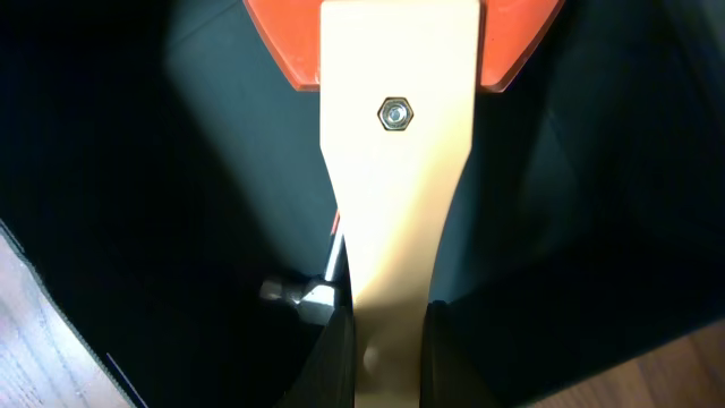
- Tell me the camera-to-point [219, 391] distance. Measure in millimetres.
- 146 mm
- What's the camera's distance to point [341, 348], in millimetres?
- 67 mm
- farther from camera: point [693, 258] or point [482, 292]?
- point [482, 292]
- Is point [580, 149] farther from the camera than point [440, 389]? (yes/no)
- yes
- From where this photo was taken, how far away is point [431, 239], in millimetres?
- 70 mm
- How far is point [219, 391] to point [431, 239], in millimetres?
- 124 mm
